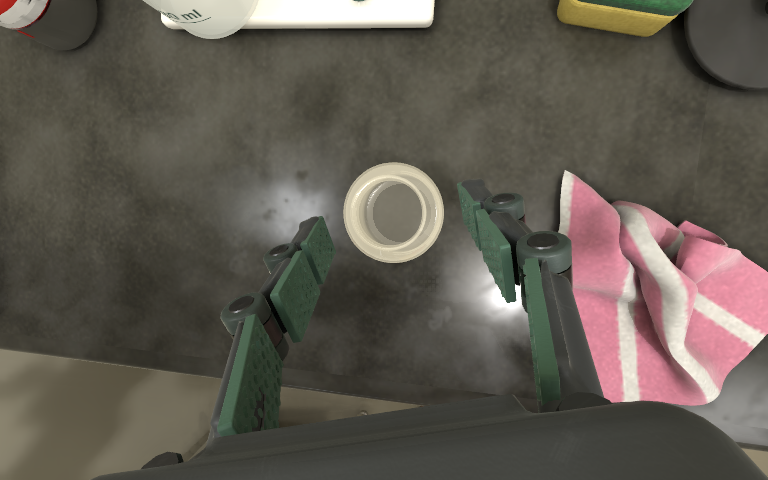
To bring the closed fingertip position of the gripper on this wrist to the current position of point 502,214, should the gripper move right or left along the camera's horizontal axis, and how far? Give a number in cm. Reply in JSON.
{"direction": "right", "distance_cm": 4.2}

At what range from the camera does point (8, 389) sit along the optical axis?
0.52m

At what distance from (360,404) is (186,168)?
111.3cm

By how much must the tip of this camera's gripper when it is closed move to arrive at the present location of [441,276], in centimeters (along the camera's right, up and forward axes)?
(3.8, -3.0, 8.0)

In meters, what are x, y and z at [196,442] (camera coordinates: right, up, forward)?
(-0.552, -0.596, 0.991)

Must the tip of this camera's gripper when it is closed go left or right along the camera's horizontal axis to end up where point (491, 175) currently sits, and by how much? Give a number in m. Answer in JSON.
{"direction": "right", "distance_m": 0.072}

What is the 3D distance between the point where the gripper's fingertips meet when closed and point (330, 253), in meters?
0.04

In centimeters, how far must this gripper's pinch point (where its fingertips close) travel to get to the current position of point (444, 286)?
9.7

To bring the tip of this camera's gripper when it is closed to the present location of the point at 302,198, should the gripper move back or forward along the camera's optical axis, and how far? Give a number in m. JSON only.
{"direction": "forward", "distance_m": 0.089}

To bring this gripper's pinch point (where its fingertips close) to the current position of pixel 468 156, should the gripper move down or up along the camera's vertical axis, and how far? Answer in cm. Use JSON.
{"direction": "up", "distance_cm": 5.7}

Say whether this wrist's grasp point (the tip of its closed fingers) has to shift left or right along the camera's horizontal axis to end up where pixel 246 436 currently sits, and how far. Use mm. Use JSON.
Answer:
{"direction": "left", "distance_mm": 28}

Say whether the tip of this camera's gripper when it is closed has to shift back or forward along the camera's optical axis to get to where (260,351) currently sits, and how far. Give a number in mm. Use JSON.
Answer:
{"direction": "back", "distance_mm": 64}

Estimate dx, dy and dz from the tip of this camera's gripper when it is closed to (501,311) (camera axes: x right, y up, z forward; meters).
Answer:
(0.081, -0.055, 0.076)

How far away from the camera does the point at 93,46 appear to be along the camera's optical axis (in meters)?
0.27

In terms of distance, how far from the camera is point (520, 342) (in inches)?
9.69

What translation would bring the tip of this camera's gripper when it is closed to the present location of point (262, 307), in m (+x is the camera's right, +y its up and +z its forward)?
(-0.047, -0.027, -0.052)

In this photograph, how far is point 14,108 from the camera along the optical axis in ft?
0.94

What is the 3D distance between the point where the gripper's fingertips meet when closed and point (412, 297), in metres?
0.10

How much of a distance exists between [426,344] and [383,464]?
0.22 meters

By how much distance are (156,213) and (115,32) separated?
0.480 feet
